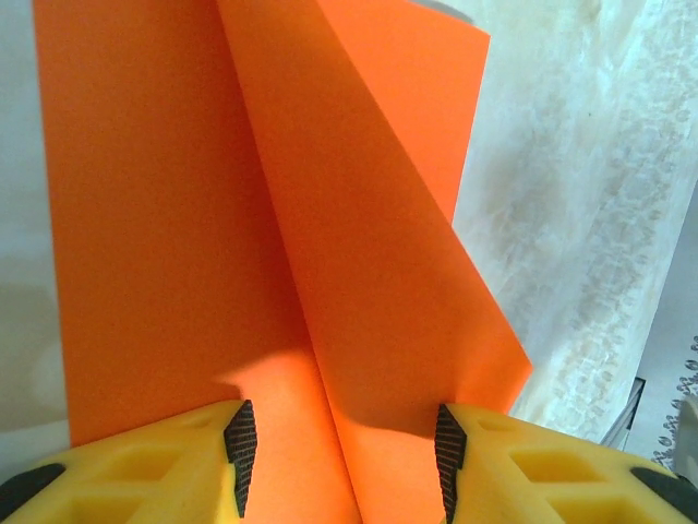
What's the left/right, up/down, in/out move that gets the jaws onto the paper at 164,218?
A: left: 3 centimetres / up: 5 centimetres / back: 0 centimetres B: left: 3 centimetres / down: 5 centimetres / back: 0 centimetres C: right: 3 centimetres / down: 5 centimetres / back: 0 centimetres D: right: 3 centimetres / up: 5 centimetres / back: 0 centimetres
A
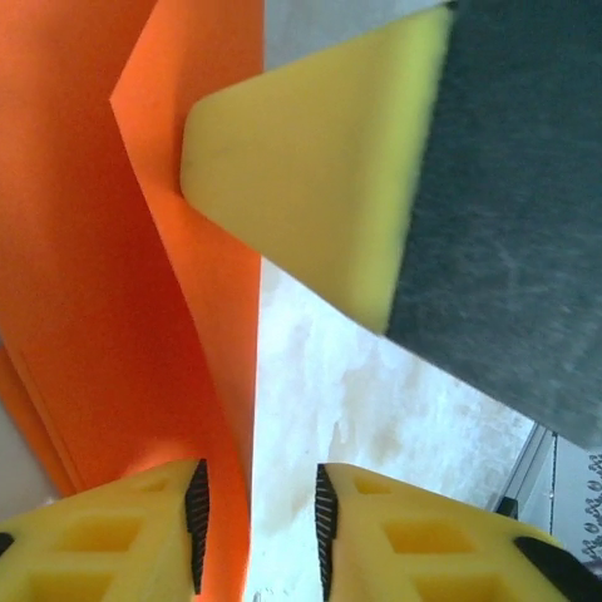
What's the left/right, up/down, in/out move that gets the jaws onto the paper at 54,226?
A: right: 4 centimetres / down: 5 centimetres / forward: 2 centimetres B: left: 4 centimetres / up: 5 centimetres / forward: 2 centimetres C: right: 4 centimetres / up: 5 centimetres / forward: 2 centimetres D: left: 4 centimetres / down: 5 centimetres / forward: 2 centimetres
B
